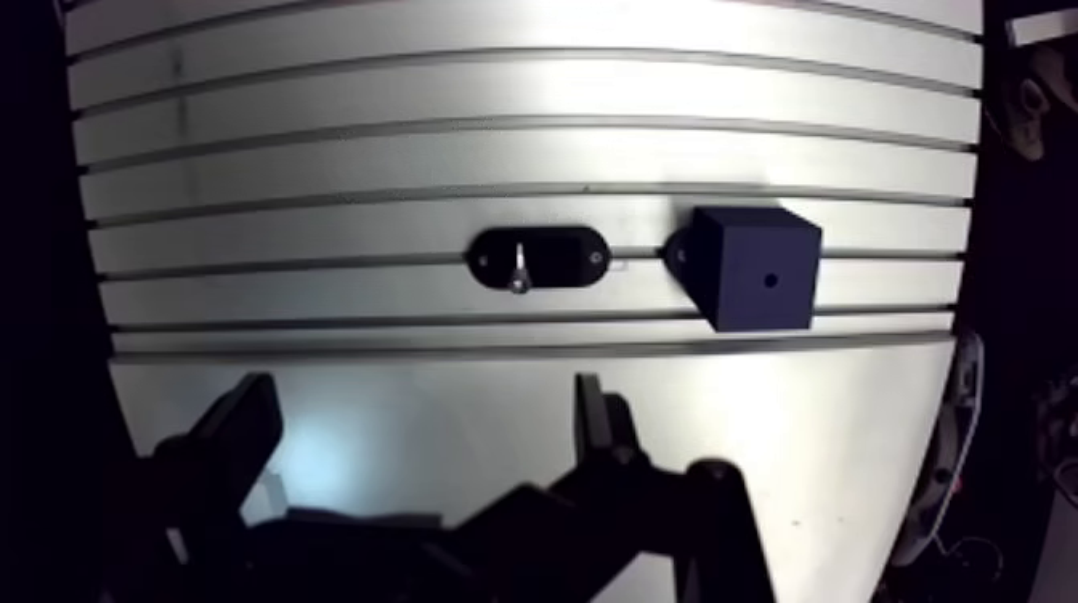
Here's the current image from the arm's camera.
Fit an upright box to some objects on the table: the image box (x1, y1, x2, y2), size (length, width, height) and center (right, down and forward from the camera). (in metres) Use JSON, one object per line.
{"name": "dark blue box", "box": [682, 207, 821, 332], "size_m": [0.086, 0.079, 0.067], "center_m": [0.150, -0.029, 0.429]}
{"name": "black oval plate", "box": [465, 226, 611, 290], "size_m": [0.102, 0.042, 0.019], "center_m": [0.000, -0.032, 0.449]}

